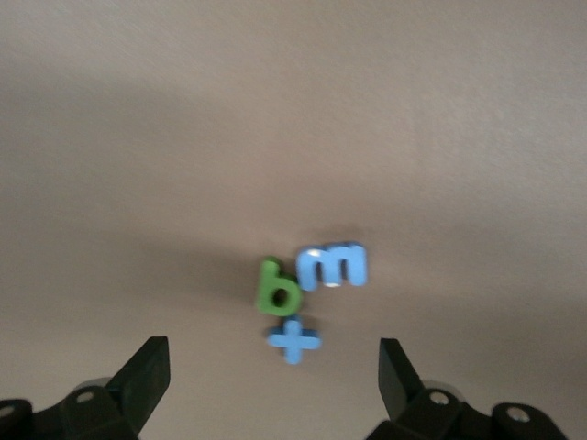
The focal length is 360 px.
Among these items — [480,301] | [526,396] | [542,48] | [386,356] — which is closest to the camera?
[386,356]

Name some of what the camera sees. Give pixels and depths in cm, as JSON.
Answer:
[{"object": "blue cross-shaped letter", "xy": [293, 340], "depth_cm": 20.7}]

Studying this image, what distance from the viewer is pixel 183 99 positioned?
17.5 cm

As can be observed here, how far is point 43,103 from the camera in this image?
0.175 metres

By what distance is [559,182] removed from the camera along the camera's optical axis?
0.189m

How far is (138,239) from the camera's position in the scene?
7.68 inches

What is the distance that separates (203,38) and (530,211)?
0.630 ft

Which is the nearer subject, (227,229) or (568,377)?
(227,229)

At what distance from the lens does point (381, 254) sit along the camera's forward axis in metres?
0.199

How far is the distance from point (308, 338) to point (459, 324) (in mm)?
91

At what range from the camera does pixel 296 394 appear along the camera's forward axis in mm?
226

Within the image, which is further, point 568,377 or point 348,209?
point 568,377

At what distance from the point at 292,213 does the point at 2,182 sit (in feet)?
0.503

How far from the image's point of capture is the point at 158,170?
185mm

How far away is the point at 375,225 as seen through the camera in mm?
195

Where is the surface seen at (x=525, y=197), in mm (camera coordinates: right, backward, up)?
(124, -191, 14)

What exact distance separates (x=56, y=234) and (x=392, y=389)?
187mm

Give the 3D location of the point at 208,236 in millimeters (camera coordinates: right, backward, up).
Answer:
(-48, -195, -7)
